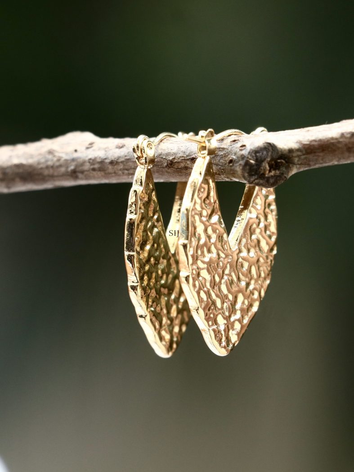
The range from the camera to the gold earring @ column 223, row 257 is 6.4 inches.
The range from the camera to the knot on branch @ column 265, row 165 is 6.0 inches.
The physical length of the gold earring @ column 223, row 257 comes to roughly 1.7 inches.
